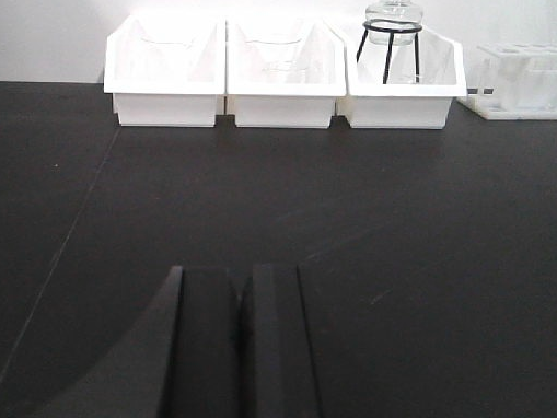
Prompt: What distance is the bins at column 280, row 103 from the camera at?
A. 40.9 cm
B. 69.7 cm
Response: B

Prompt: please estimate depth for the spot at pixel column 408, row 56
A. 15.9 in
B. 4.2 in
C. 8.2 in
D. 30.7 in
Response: D

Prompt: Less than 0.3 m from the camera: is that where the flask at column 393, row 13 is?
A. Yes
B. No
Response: B

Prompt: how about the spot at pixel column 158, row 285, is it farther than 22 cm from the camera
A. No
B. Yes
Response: B

